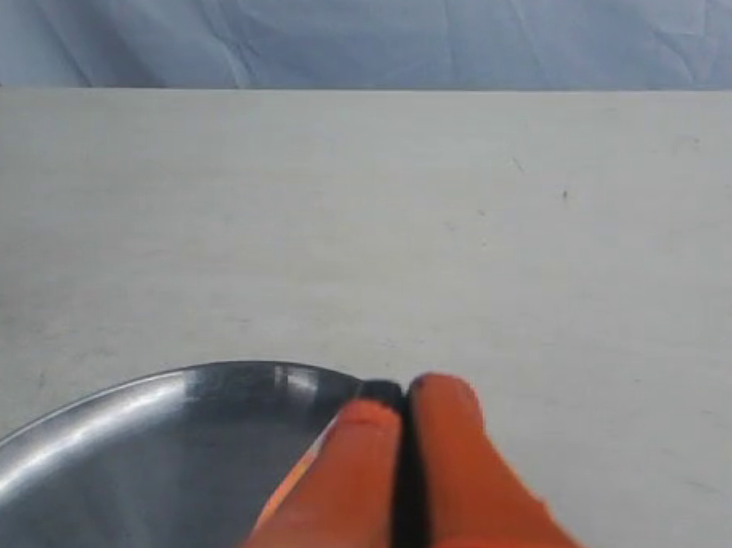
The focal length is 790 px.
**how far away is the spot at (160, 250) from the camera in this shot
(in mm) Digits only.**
530

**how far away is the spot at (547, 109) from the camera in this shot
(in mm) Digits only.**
610

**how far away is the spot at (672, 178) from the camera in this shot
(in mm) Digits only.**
499

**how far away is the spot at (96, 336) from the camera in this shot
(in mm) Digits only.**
463

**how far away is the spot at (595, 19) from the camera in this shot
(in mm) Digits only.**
732

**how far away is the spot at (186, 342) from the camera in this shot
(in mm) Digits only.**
444

